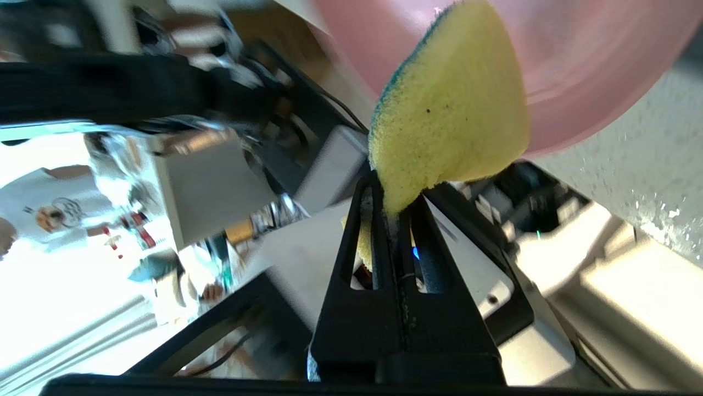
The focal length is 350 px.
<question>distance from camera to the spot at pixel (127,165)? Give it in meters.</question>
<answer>Close to 1.562 m.</answer>
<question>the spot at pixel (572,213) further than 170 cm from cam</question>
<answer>no</answer>
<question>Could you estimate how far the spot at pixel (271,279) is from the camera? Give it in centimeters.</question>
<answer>22.6 cm, roughly.</answer>
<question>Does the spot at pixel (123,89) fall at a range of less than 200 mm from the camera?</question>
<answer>no</answer>
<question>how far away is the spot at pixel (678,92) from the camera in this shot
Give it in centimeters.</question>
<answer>The camera is 21.0 cm from the spot at pixel (678,92).</answer>
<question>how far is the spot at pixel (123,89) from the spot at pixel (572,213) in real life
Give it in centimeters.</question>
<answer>Roughly 104.0 cm.</answer>
